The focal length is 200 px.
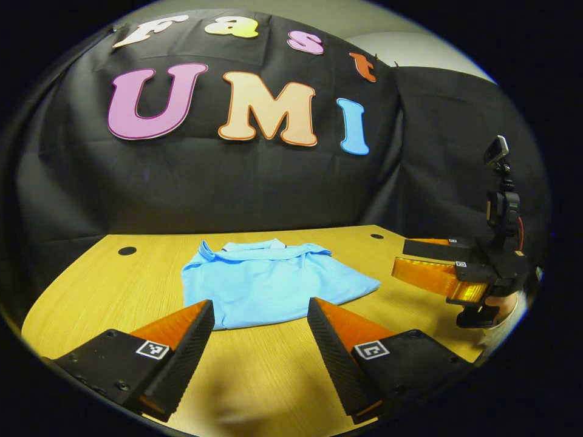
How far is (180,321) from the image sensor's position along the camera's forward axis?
90 millimetres

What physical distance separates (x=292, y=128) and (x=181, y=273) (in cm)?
56.7

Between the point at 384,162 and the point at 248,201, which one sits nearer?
the point at 248,201

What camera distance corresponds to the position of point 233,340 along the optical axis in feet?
0.624

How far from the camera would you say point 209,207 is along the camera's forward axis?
53.2 centimetres

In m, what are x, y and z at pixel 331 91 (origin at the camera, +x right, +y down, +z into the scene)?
(0.183, -0.562, 0.601)

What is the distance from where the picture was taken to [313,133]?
61.2cm

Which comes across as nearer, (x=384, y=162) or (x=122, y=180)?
(x=122, y=180)

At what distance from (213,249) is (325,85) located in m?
0.771

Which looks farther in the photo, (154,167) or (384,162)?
(384,162)

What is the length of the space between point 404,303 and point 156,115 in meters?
0.784

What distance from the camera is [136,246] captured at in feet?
1.250

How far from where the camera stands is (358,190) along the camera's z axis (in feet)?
2.493

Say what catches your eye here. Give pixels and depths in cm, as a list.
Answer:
- wooden table (117, 292): 21.0 cm
- light blue polo shirt (269, 285): 32.1 cm

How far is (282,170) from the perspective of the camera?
0.601 metres

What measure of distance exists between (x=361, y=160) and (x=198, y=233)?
0.684 meters

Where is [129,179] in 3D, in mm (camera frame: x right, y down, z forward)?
(-450, -134, 398)

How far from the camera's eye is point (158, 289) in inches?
10.01
